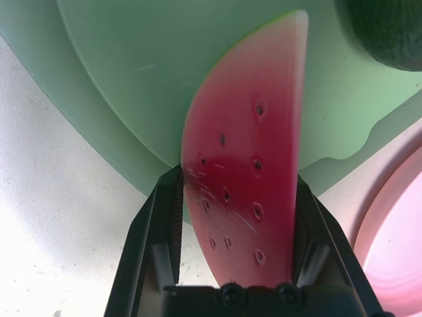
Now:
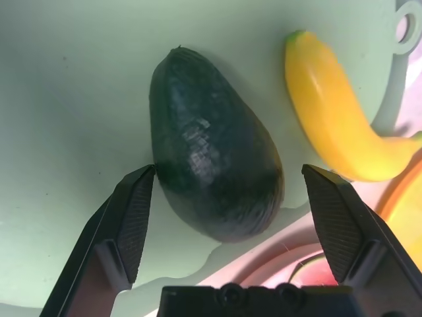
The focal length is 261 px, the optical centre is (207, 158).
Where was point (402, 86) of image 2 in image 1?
out of view
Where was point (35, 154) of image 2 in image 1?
[208, 21]
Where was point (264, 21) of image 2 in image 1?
out of view
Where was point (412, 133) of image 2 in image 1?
out of view
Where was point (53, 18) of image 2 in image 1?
out of view
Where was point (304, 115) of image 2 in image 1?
out of view
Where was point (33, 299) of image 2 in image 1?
hidden
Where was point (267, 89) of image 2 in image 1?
out of view
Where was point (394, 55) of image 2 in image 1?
out of view
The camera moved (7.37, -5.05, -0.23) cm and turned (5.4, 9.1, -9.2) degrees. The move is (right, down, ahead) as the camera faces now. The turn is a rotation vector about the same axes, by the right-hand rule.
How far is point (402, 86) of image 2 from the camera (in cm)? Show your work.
In image 1: out of view, so can't triangulate
Depth ≈ 20.4 cm
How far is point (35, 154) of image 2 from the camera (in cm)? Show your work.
In image 1: (208, 21)
Lens distortion: small
Corrected for the turn = (208, 21) rotated by (-5.4, -9.1, 9.2) degrees = (187, 49)
Shift in x = 187 - 35 = 152 px
Pixels from centre = 187 - 207 = -20 px
Depth = (focal length * move right - pixels from centre * move ahead) / shift = (261 * 7.37 - (-20) * (-0.23)) / 152 = (1923.57 - 4.6) / 152 = 1918.97 / 152 = 12.6 cm
